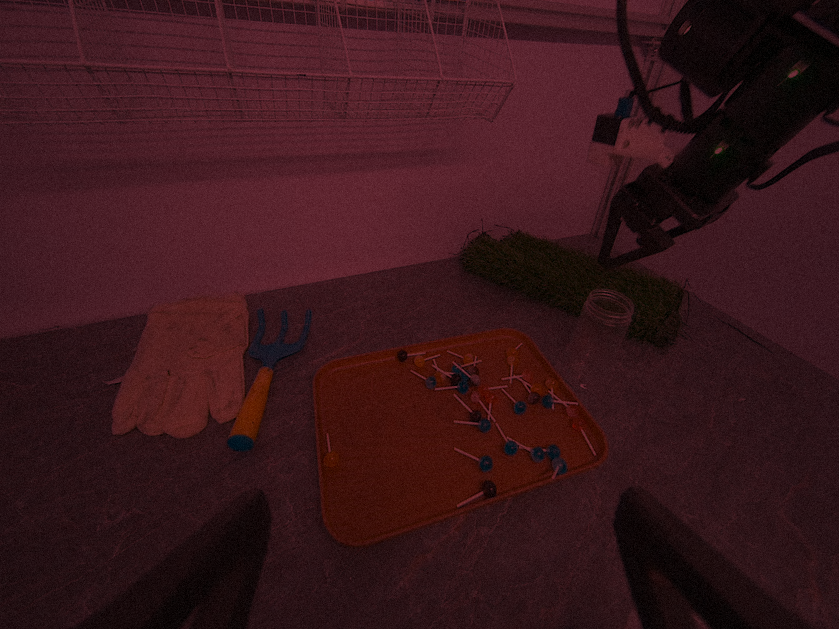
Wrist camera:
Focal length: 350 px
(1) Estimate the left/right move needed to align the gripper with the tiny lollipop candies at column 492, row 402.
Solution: 0.072 m to the right
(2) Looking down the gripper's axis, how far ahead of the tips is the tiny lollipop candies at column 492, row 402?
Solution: 0.273 m
